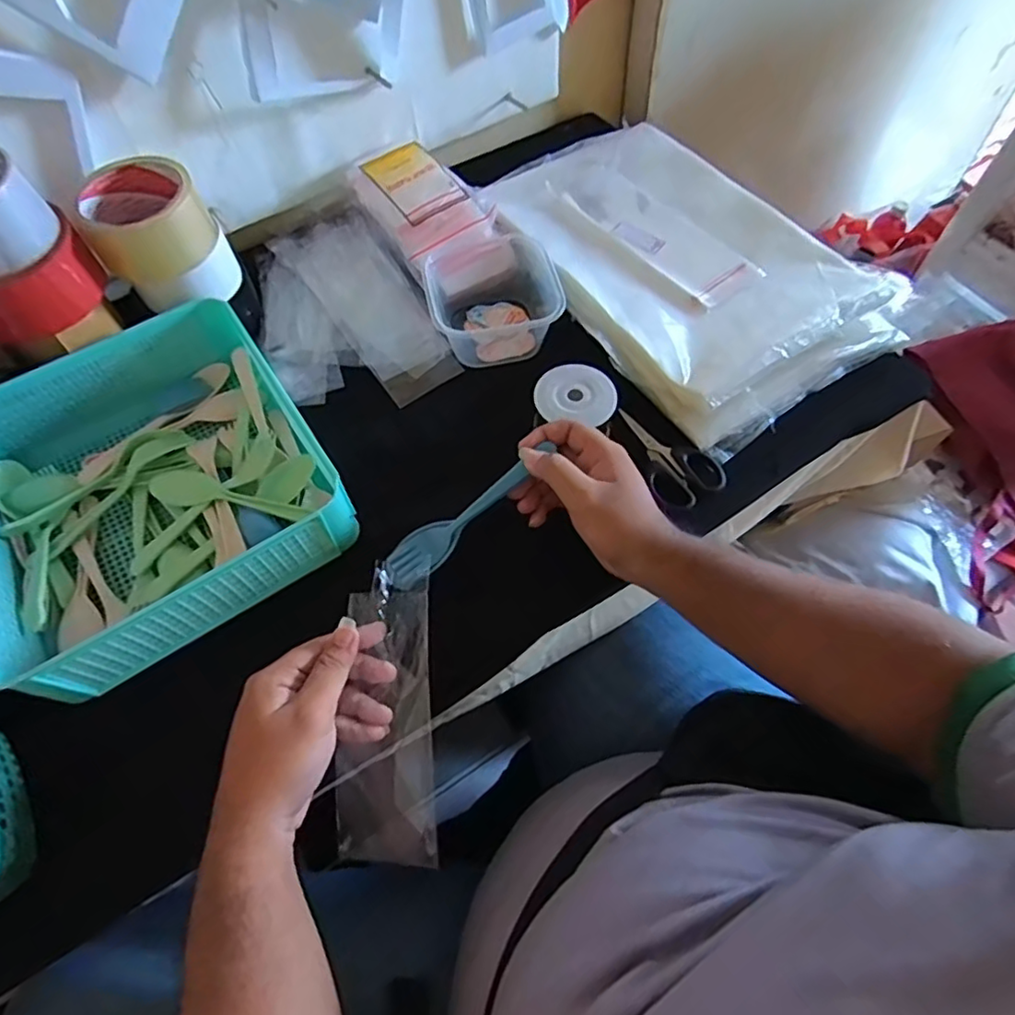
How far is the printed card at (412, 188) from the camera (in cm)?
60.6
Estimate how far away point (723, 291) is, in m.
0.58
